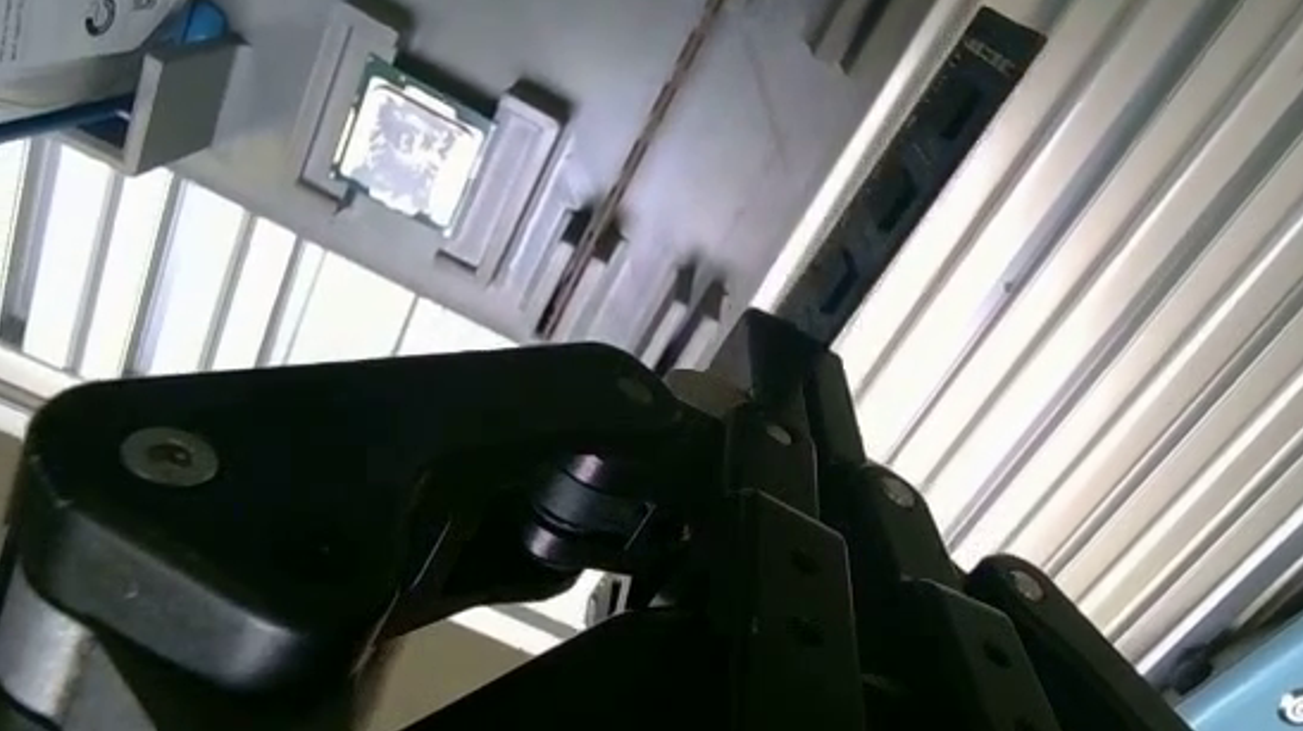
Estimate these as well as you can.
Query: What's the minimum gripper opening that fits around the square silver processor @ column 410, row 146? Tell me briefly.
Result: Close to 35 millimetres.
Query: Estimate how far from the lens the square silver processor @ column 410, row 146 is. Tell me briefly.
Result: Close to 257 millimetres.
